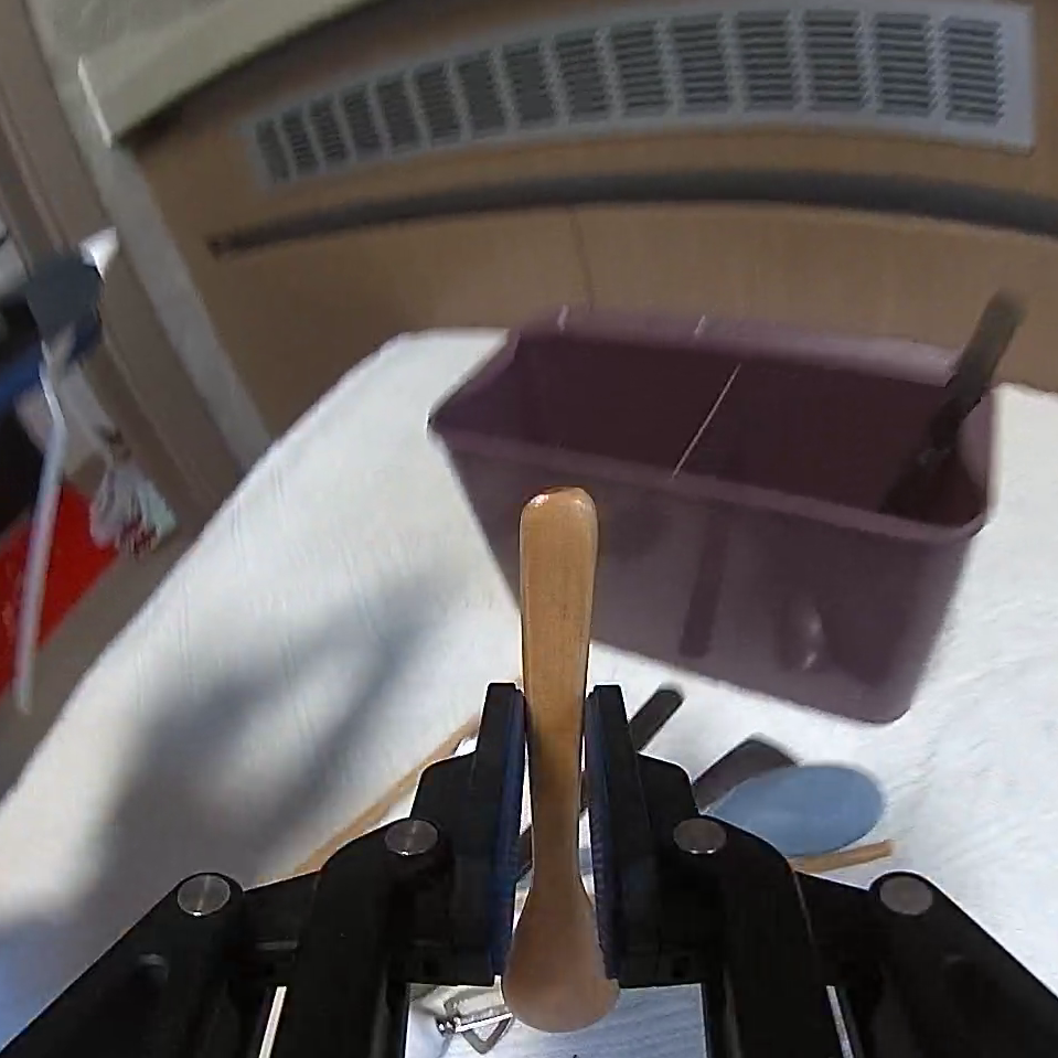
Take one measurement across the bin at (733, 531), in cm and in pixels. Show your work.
True size ≈ 13.4 cm
Opposite edges: (721, 325), (734, 685)
Size in the image = √((734 − 721)² + (685 − 325)²) = 360 px
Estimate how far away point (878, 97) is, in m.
0.274
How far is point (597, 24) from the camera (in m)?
0.314
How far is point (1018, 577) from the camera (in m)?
0.251
